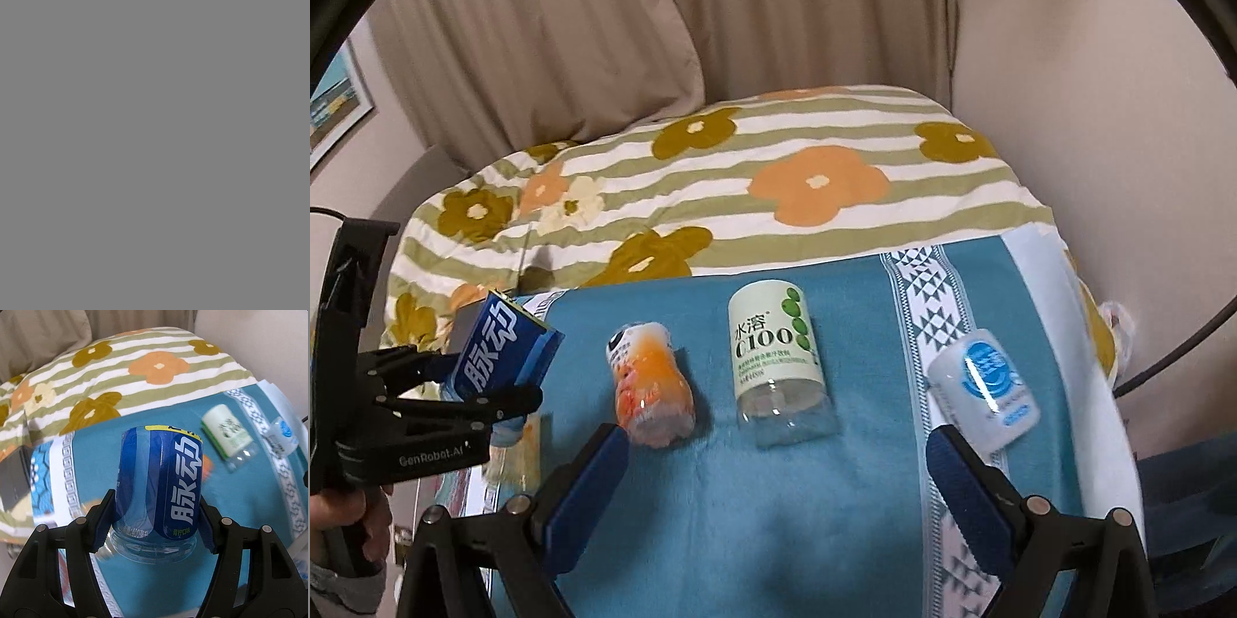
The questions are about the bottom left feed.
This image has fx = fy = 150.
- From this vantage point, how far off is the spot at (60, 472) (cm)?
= 24.8
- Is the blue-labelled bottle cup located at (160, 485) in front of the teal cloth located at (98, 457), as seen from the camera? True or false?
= true
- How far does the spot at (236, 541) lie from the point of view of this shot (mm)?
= 58
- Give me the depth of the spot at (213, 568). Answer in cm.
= 18.9
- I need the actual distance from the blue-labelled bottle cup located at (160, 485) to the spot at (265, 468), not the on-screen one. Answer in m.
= 0.284
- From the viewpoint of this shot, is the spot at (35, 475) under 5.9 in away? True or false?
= false
